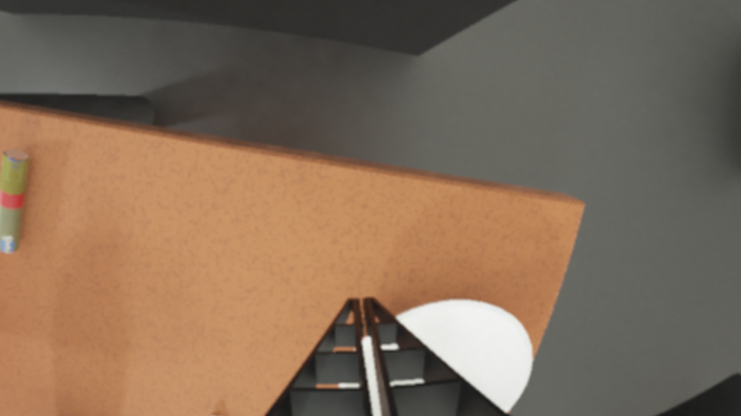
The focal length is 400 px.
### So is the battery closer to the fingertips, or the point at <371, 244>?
point at <371, 244>

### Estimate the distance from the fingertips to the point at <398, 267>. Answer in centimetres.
4.6

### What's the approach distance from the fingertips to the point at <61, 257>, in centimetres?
4.0

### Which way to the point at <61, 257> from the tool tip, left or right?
left

